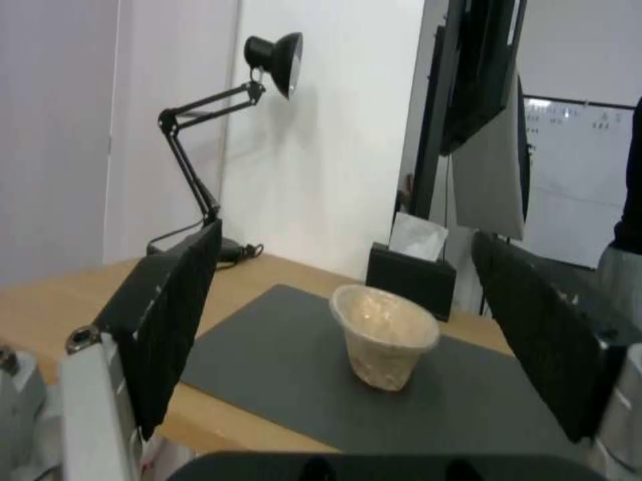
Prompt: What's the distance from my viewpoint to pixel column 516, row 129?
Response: 1.573 m.

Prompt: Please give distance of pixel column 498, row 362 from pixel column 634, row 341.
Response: 0.575 m.

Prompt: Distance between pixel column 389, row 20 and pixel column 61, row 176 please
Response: 0.960 m.

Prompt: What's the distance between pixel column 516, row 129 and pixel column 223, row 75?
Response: 1.390 m.

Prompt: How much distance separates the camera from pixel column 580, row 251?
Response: 2.492 m.

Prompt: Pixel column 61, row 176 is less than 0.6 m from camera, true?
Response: No.

